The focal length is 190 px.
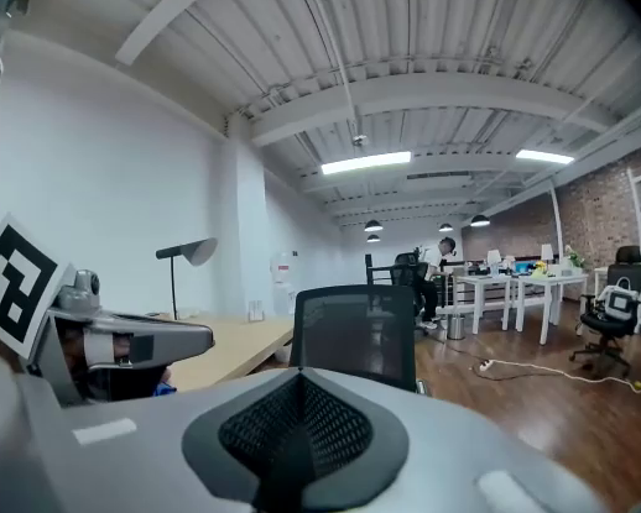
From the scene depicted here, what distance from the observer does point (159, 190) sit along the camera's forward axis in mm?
1136

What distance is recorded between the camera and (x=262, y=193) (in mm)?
2159

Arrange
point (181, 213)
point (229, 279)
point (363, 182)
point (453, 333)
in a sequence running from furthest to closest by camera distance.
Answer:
point (363, 182), point (453, 333), point (229, 279), point (181, 213)

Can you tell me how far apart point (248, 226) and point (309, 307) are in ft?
4.49

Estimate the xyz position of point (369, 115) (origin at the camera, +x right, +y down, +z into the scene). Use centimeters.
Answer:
(66.7, -187.4, 218.2)

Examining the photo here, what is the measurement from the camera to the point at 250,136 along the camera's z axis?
195.1 centimetres

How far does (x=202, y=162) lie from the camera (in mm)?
1567

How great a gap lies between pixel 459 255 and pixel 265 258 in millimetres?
4903

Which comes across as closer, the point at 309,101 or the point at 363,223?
the point at 309,101

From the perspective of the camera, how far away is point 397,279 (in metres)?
2.17

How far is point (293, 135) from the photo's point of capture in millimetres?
2449

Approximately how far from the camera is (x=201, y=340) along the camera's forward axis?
13.0cm

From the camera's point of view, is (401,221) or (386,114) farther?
(401,221)

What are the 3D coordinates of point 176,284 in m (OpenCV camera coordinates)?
(-1.139, 0.206, 1.225)

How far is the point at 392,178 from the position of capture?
3.88m

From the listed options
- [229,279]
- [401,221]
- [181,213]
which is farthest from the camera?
[401,221]

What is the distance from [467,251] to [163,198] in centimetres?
600.1

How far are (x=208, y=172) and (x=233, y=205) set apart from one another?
1.485 ft

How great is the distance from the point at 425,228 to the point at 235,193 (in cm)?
463.4

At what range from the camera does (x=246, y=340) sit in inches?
32.13

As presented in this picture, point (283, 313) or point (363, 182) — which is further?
point (363, 182)

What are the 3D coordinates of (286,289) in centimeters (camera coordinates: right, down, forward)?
(-44.7, 43.8, 239.5)

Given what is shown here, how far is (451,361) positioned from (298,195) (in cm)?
375.3
